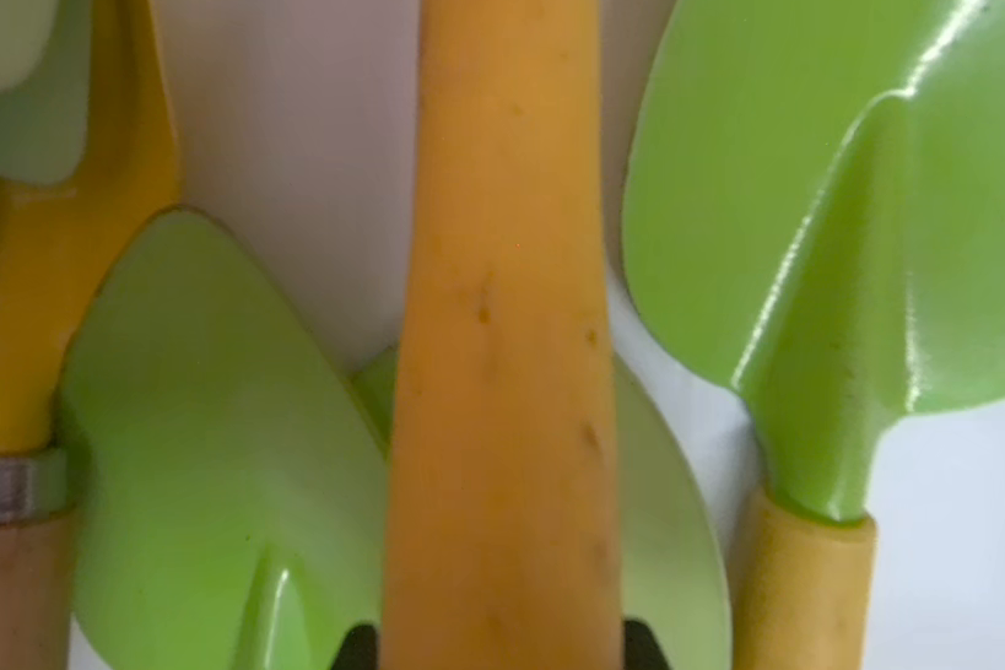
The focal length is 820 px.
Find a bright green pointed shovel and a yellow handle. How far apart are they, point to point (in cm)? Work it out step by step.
Bright green pointed shovel: at (223, 436), depth ≈ 12.0 cm
Yellow handle: at (501, 534), depth ≈ 6.7 cm
Offset across the image ≈ 4.0 cm
Depth offset = 12.0 - 6.7 = 5.3 cm
Distance = sqrt(offset across the image^2 + depth offset^2) = sqrt(4.0^2 + 5.3^2) = 6.6 cm
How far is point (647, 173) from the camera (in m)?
0.11
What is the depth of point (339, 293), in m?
0.12
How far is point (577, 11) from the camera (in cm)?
7.9
